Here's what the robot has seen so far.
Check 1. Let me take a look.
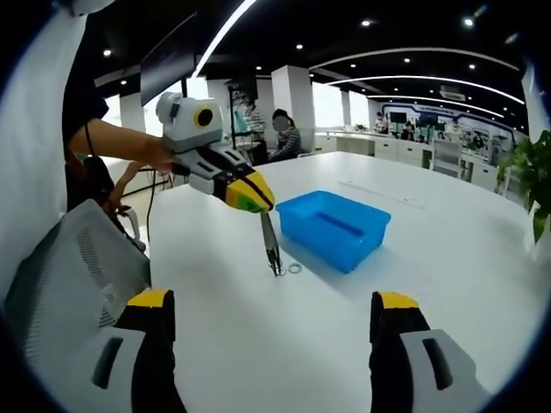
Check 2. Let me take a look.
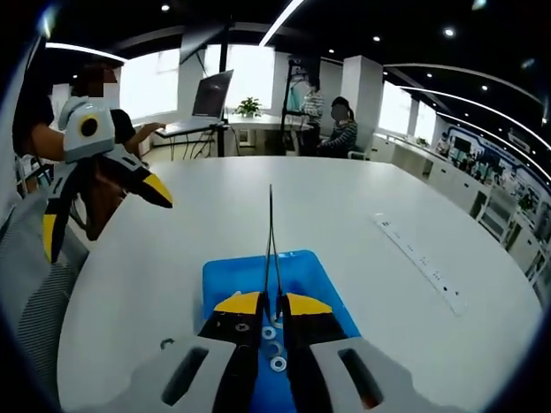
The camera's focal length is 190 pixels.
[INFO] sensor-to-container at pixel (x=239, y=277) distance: 0.191 m
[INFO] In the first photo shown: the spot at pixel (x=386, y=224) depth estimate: 0.242 m
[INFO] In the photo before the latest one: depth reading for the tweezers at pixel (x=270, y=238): 0.210 m
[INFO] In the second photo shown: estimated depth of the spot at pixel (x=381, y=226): 0.350 m
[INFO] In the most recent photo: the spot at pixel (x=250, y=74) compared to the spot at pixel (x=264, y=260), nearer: the spot at pixel (x=264, y=260)
